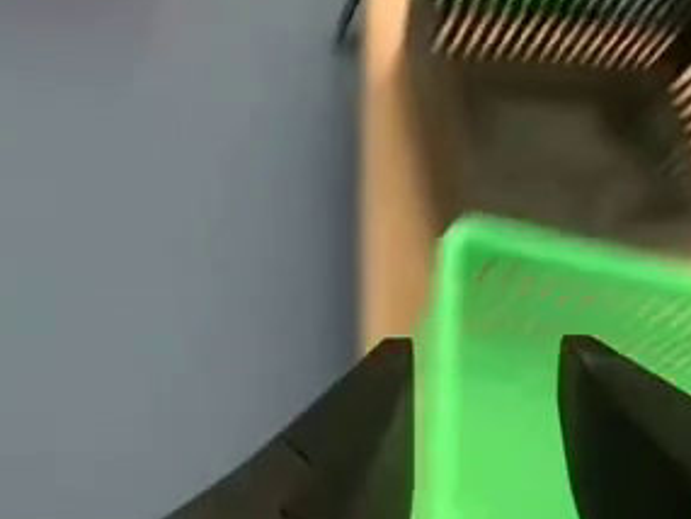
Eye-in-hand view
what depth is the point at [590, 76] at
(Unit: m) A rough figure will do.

0.33m

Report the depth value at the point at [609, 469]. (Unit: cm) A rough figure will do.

8cm

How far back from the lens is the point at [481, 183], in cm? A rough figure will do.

30cm

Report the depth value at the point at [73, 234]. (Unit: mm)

290mm

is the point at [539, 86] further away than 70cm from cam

no

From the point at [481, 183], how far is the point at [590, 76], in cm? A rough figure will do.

8cm

